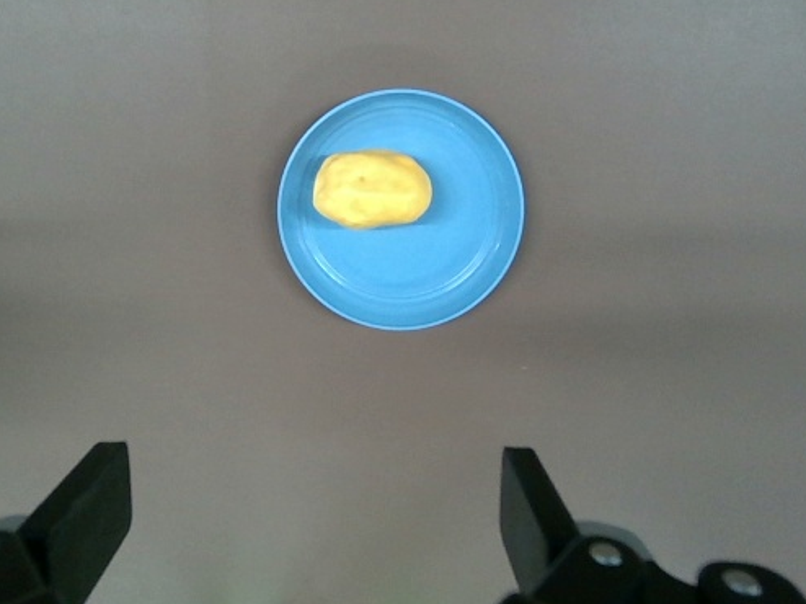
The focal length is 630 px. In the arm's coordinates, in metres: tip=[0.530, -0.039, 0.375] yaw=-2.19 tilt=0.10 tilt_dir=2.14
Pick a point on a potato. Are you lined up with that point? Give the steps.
Potato: pixel (371, 188)
Where the gripper would land: (360, 220)
Gap right in the image: about 0.008 m
Gap up in the image: about 0.024 m
Image right, in the arm's axes = (cos(yaw), sin(yaw)) = (cos(-2.19), sin(-2.19)) = (-0.580, -0.814)
Image up, in the arm's axes = (-sin(yaw), cos(yaw)) = (0.814, -0.580)
Move = gap right * image right + gap up * image up = 0.008 * (-0.580, -0.814) + 0.024 * (0.814, -0.580) = (0.015, -0.020) m
Goal = tip + move = (0.530, -0.039) + (0.015, -0.020) = (0.545, -0.059) m
Length of the move = sqrt(0.015^2 + (-0.020)^2) = 0.025 m
Lined up (within 0.02 m)? 0.025 >= 0.02, so no
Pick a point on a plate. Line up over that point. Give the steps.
Plate: pixel (457, 260)
Where the gripper would land: (360, 220)
Gap right in the image: about 0.081 m
Gap up in the image: about -0.046 m
Image right, in the arm's axes = (cos(yaw), sin(yaw)) = (cos(-2.19), sin(-2.19)) = (-0.580, -0.814)
Image up, in the arm's axes = (-sin(yaw), cos(yaw)) = (0.814, -0.580)
Move = gap right * image right + gap up * image up = 0.081 * (-0.580, -0.814) + (-0.046) * (0.814, -0.580) = (-0.084, -0.039) m
Goal = tip + move = (0.530, -0.039) + (-0.084, -0.039) = (0.446, -0.078) m
Length of the move = sqrt((-0.084)^2 + (-0.039)^2) = 0.093 m
Lined up to begin with (within 0.02 m)? 0.093 >= 0.02, so no
